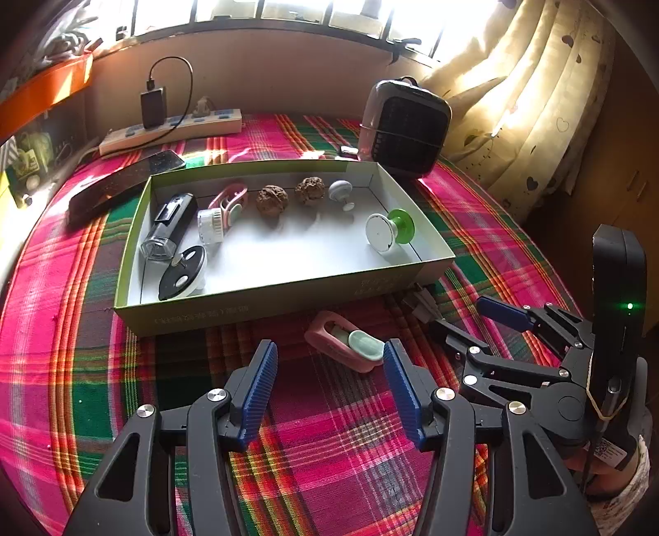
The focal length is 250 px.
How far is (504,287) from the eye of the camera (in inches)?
9.35

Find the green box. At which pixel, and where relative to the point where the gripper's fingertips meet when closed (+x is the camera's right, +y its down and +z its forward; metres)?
(268, 303), offset (-0.036, -0.021, 0.015)

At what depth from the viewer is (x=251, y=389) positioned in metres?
0.084

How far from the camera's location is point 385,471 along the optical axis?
0.374ft

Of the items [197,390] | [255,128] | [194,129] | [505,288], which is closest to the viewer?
[197,390]

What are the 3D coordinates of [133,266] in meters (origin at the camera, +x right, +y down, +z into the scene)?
(-0.133, -0.010, 0.135)

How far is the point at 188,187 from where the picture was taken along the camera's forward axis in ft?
0.669

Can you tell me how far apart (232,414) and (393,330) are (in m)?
0.130

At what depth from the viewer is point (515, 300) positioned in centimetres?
22.9

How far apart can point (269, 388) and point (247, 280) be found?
9.2 centimetres

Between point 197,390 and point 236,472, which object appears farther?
point 197,390

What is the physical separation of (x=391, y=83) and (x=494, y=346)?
31.2cm

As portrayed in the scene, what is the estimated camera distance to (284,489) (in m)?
0.099

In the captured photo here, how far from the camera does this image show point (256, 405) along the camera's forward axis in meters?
0.084

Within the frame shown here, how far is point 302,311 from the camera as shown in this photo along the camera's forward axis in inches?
6.65

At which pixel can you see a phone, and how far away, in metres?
(124, 182), 0.204 metres

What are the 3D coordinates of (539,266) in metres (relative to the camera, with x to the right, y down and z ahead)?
(0.327, -0.021, 0.295)

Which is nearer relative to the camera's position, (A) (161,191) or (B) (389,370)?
(B) (389,370)

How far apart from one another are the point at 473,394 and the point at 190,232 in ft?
0.754
